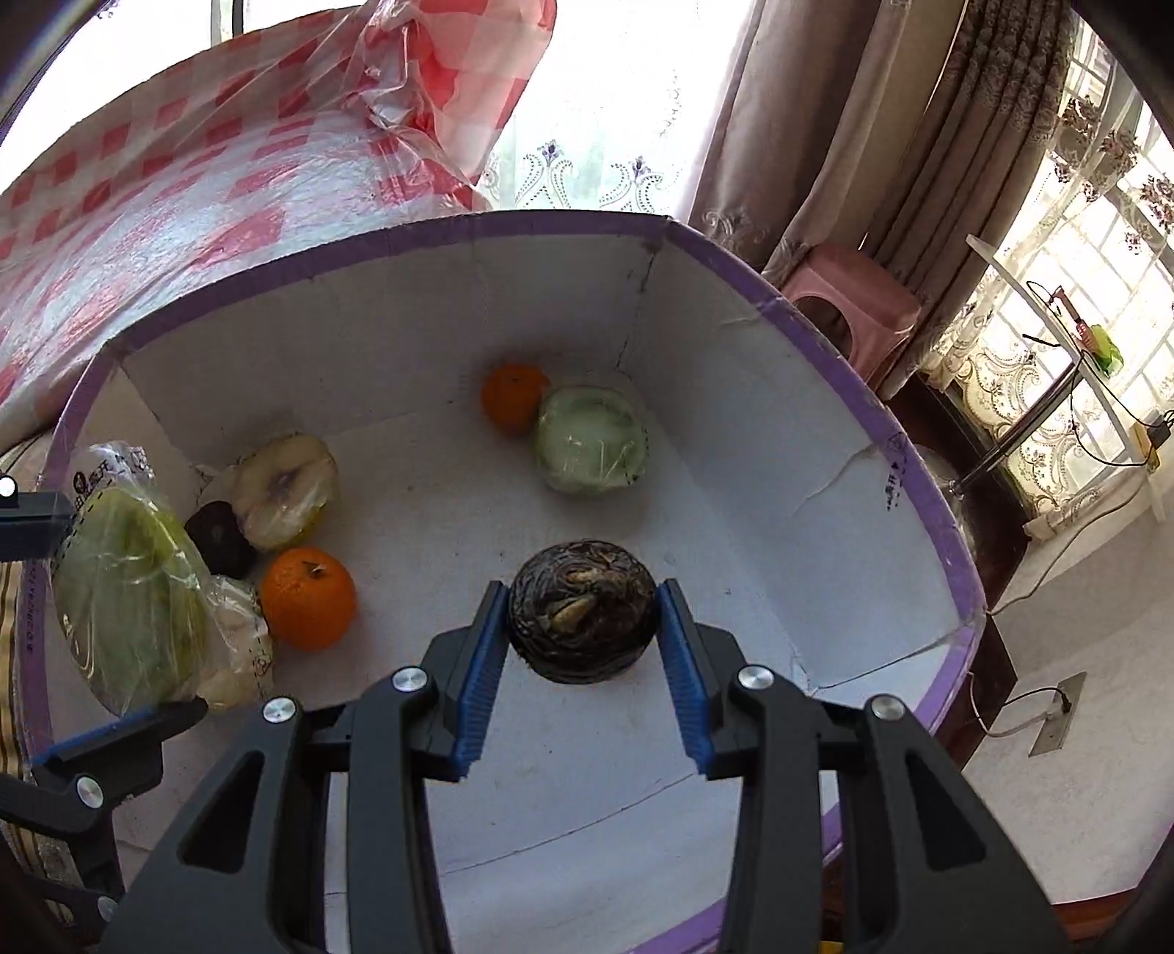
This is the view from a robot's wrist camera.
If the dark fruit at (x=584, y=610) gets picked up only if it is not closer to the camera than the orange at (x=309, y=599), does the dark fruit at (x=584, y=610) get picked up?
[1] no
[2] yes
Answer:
[1]
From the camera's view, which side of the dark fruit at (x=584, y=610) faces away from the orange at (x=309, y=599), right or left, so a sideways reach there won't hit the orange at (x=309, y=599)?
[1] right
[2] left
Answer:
[1]
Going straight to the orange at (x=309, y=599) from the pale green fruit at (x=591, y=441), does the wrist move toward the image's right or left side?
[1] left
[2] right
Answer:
[1]
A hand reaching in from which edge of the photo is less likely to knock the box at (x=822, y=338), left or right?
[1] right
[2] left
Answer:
[2]
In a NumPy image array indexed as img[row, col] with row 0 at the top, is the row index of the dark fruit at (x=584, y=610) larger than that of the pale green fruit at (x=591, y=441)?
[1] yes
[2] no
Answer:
[1]
